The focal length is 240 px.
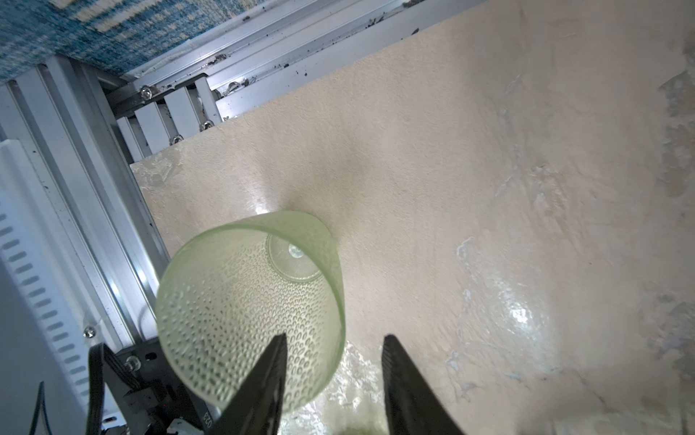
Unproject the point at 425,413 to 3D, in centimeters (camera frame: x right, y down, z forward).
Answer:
(2.4, 4.9, 6.3)

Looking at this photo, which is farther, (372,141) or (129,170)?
(129,170)

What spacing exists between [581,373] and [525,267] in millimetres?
93

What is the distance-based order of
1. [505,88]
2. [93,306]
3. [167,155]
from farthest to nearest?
[93,306] > [167,155] > [505,88]

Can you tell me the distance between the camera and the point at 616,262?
175mm

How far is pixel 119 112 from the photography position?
0.767 ft

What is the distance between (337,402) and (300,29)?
298 millimetres

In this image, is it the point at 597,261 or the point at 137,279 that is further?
the point at 137,279

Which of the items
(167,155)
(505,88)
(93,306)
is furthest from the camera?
(93,306)

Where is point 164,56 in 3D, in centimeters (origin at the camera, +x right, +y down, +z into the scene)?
(-15.6, -13.3, 22.4)

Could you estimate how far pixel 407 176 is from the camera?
0.178 m

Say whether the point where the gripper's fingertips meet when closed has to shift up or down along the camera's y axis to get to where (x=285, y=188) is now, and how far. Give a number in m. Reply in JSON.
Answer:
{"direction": "up", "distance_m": 0.067}

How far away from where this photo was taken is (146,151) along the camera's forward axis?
8.45 inches

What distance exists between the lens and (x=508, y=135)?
0.552 feet

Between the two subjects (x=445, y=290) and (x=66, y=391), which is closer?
(x=445, y=290)

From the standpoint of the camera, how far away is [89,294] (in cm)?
20.9

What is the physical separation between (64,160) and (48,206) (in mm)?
41

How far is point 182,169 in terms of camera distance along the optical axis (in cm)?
19.1

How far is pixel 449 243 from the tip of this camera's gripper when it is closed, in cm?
12.7

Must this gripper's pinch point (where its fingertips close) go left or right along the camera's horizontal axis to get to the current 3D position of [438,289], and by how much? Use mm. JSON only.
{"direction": "right", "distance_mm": 82}

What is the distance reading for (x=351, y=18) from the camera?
19.1cm

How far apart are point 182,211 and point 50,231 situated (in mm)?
116

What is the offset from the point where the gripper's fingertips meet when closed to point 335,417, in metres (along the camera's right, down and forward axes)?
(0.002, 0.118, 0.118)

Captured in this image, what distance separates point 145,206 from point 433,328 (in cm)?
25.4

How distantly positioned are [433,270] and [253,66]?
212 millimetres

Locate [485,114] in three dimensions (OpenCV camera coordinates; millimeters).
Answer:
(105, -62, 168)

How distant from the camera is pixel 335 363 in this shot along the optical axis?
0.322 feet
